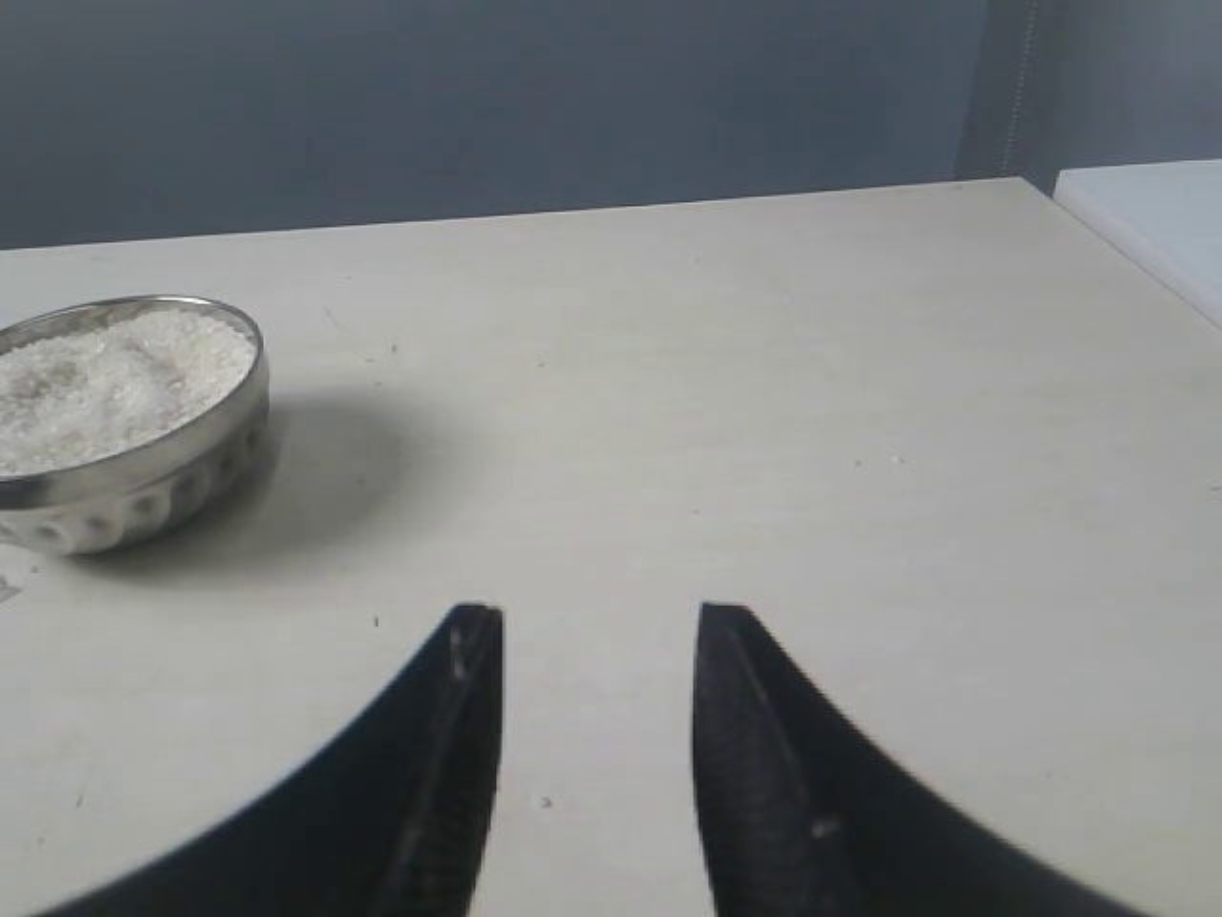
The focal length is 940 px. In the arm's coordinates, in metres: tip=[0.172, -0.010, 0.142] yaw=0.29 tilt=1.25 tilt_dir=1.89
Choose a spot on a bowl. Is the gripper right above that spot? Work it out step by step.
Bowl: at (121, 426)
Where the gripper would land: below the picture
Error right in the picture ≈ -0.198 m
Error up in the picture ≈ 0.214 m
Picture right, in the arm's axes = (cos(yaw), sin(yaw)) = (cos(0.29), sin(0.29)) = (0.958, 0.286)
Picture up, in the arm's axes = (-sin(yaw), cos(yaw)) = (-0.286, 0.958)
Move = error right × picture right + error up × picture up = -0.198 × (0.958, 0.286) + 0.214 × (-0.286, 0.958) = (-0.251, 0.148) m
Goal = tip + move = (0.172, -0.010) + (-0.251, 0.148) = (-0.079, 0.138) m
Length of the move = √((-0.251)² + 0.148²) = 0.291 m
Lined up (within 0.02 m)? 0.291 ≥ 0.02, so no
